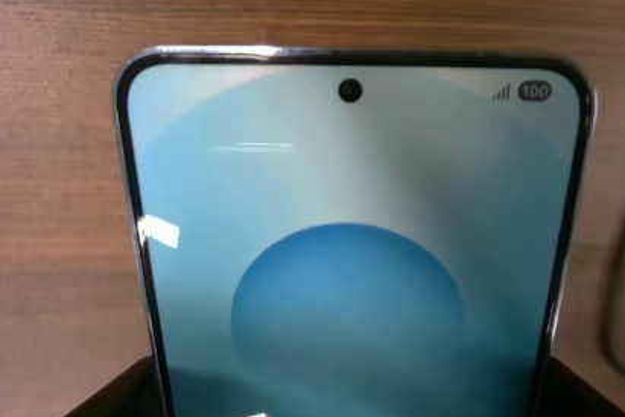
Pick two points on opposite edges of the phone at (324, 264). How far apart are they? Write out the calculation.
True span ≈ 6.9 cm
Opposite edges: (139, 264), (563, 264)
Apparent span = 563 − 139 = 424 px
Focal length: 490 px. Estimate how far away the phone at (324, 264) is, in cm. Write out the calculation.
Distance from the camera = focal length × true span ÷ apparent span = 490 × 6.9 ÷ 424 = 8.0 cm
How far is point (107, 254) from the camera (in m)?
0.204
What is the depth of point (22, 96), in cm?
18.3
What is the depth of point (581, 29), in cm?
21.4
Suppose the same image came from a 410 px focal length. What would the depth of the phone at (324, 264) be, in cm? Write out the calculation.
Distance from the camera = focal length × true span ÷ apparent span = 410 × 6.9 ÷ 424 = 6.7 cm
